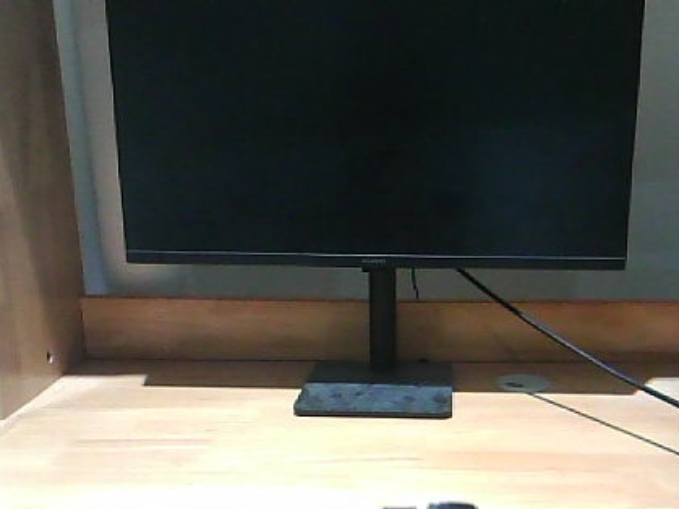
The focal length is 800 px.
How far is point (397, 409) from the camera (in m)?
0.869
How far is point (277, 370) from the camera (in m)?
1.015
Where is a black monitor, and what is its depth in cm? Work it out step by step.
Location: (375, 132)
Edges: (122, 208), (629, 208)
Span in the image = 629 - 122 = 507 px
True span ≈ 54.7 cm
Distance from the camera = focal length * true span / span in the image = 800 * 54.7 / 507 = 86.3 cm
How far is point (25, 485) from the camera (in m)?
0.692
